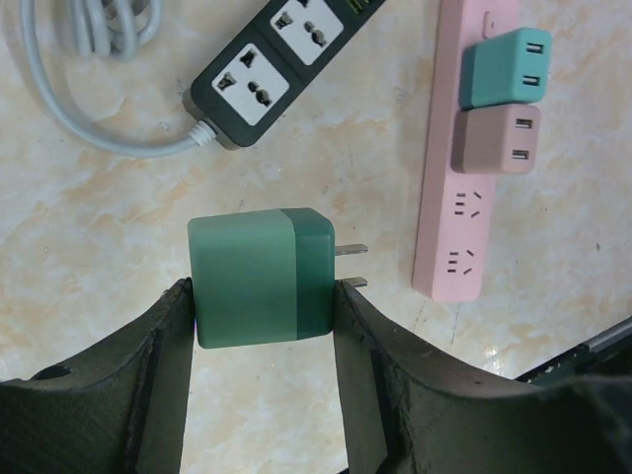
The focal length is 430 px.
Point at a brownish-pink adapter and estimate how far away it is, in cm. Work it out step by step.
Location: (495, 141)
Edge pixels: (454, 136), (537, 140)
Span in the image = √((537 - 454)² + (140 - 136)²) = 83 px
Actual span ≈ 4.9 cm
Depth = focal length · actual span / span in the image = 430 · 4.9 / 83 = 25.4 cm
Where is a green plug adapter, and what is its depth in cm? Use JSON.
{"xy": [261, 272], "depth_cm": 12.9}
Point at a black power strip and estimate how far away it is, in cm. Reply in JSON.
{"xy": [275, 69], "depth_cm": 24.5}
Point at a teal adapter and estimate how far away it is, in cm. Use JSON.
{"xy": [508, 67], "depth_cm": 24.5}
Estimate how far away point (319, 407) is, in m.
0.33
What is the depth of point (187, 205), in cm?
27.3
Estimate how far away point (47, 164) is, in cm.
24.7
